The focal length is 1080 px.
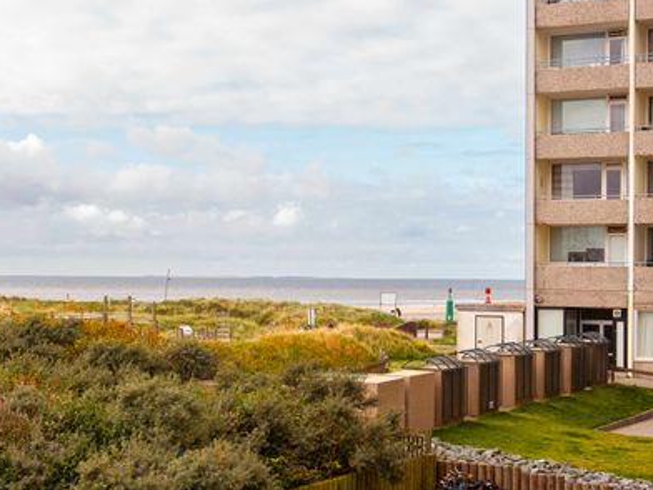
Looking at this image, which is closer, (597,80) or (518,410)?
(518,410)

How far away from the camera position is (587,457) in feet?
94.7

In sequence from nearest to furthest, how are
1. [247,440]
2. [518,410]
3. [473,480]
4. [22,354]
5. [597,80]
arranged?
[247,440], [473,480], [22,354], [518,410], [597,80]

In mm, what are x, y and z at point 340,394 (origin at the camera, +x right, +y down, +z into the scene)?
(298, 3149, 22727)

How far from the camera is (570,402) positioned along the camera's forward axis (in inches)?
1546

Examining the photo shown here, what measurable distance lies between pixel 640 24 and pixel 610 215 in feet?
29.3

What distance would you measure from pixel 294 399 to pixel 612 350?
105 ft

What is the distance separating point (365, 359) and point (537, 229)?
42.0ft

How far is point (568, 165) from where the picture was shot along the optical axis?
52663 millimetres

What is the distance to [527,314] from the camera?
52362 millimetres

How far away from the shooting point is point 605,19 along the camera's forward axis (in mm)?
51088

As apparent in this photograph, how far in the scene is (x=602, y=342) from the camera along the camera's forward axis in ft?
149

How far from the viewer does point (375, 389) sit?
2753 centimetres

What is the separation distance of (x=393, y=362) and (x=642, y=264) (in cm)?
1242

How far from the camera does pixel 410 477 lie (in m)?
22.3

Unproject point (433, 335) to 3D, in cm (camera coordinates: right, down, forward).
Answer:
(777, 657, 7816)

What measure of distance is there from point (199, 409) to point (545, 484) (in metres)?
7.59

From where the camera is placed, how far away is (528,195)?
5239 centimetres

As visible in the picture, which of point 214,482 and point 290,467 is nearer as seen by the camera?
point 214,482

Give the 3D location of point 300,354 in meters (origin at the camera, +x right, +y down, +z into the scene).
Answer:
(-0.98, 4.14, 40.79)

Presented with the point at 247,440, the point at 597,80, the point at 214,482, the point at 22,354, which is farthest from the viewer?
the point at 597,80

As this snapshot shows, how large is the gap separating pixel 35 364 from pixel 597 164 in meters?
33.9

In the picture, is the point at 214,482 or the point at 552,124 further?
the point at 552,124
